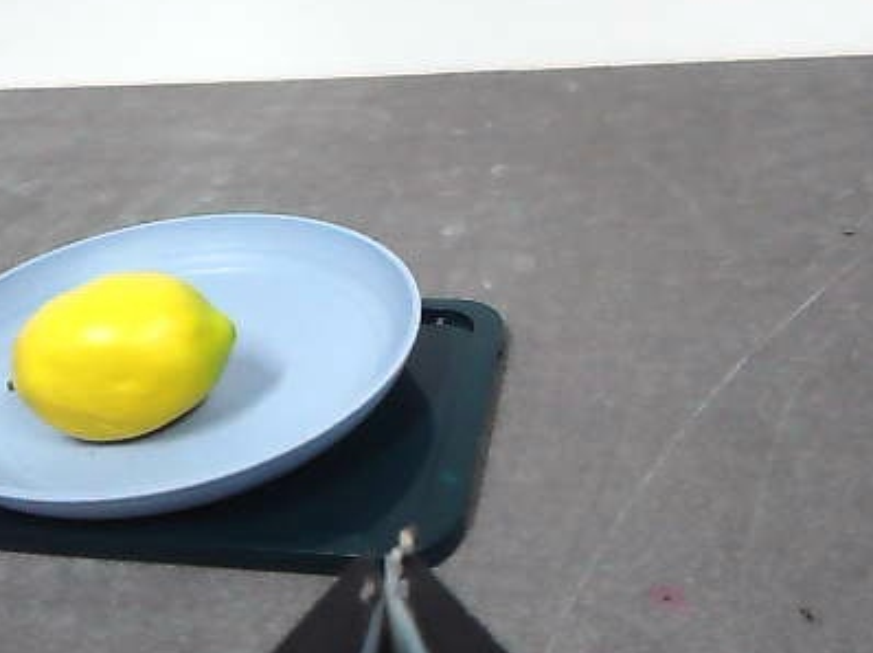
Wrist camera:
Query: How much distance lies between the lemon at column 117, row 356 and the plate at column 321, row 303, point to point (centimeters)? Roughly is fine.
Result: roughly 11 centimeters
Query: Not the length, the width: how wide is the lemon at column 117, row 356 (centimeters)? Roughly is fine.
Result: roughly 7 centimeters
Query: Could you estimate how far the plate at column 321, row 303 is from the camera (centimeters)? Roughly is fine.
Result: roughly 42 centimeters
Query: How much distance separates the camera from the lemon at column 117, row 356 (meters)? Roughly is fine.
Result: roughly 0.34 meters
